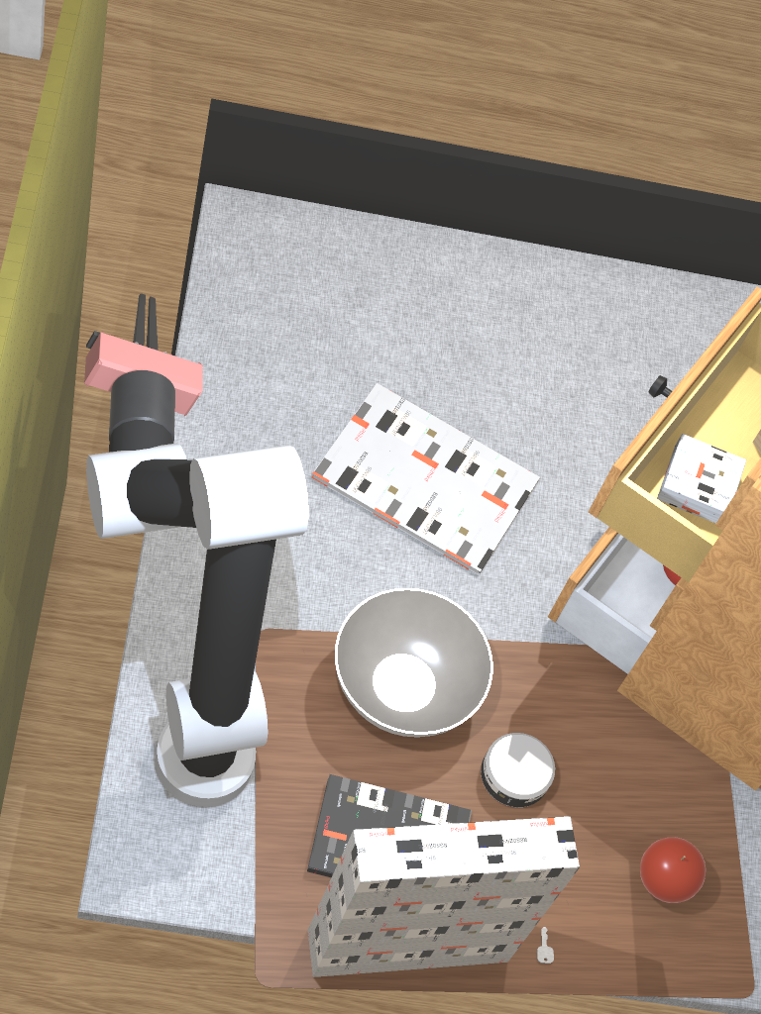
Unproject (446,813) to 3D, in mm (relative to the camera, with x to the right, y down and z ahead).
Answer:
(78, 361, 2414)

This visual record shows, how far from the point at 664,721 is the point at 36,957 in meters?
1.186

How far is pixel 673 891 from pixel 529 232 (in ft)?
3.175

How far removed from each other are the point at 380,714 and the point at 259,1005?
937 millimetres

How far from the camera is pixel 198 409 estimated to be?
2647 millimetres

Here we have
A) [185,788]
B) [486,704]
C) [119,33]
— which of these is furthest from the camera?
[119,33]

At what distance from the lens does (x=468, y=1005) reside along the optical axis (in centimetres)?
327.2

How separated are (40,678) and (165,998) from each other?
1.900 feet

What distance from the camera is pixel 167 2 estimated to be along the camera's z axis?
13.777 feet

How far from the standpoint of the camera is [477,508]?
2634 millimetres

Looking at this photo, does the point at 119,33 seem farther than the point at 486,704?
Yes

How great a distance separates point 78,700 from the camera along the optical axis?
11.196 feet

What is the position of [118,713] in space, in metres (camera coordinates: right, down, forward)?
(-0.309, 0.244, 2.421)

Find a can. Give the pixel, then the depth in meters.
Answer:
(517, 769), 2.435 meters

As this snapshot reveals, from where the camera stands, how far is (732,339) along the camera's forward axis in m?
2.406

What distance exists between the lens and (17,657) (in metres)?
3.018

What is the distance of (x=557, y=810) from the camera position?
8.059 ft

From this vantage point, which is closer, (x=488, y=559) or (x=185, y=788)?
(x=185, y=788)
